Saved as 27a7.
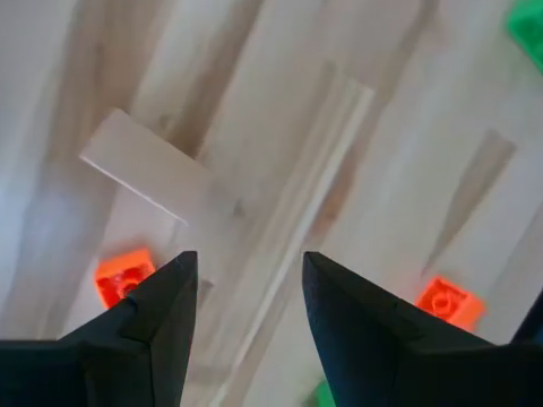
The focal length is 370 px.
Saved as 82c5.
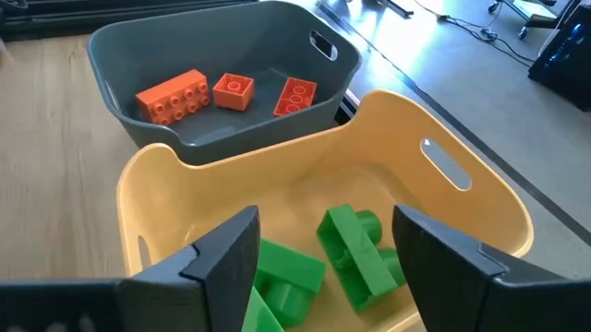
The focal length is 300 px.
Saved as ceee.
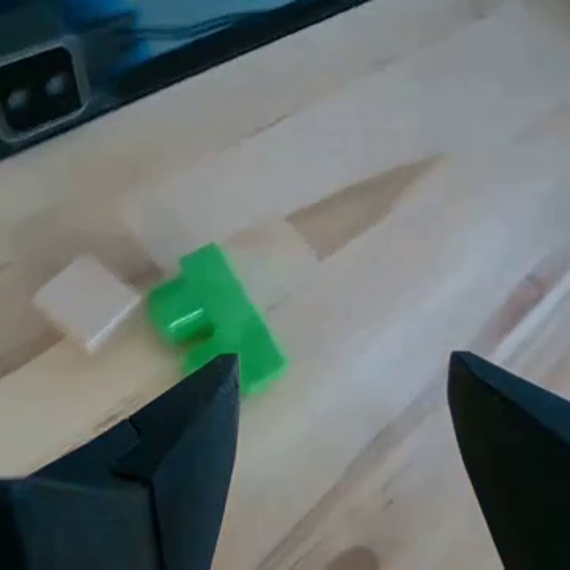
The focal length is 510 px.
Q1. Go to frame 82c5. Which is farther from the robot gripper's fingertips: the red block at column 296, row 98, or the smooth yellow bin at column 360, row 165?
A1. The red block

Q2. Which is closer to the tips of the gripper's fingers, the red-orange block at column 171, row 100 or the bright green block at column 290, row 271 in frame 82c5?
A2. The bright green block

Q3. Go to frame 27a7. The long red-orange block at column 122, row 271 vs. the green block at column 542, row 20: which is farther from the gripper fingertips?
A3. The green block

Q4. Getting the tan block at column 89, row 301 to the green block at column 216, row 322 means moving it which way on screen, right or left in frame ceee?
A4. Right

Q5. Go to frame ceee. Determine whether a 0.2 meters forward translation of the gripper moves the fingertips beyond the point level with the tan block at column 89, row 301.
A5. Yep

